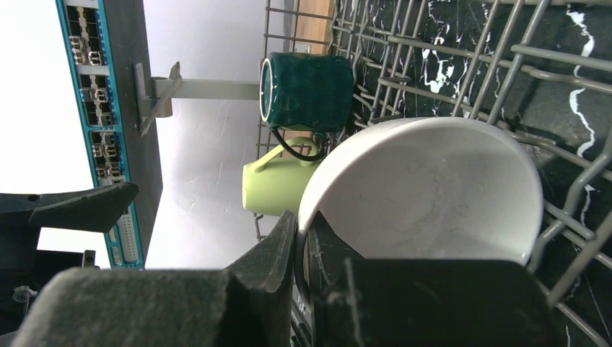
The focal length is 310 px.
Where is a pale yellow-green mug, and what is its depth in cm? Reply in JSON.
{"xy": [275, 176], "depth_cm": 38.6}
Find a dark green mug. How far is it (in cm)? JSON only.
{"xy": [307, 79], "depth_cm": 31.7}
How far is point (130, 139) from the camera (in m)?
0.420
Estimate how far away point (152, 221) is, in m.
0.543
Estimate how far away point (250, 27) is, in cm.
77.9
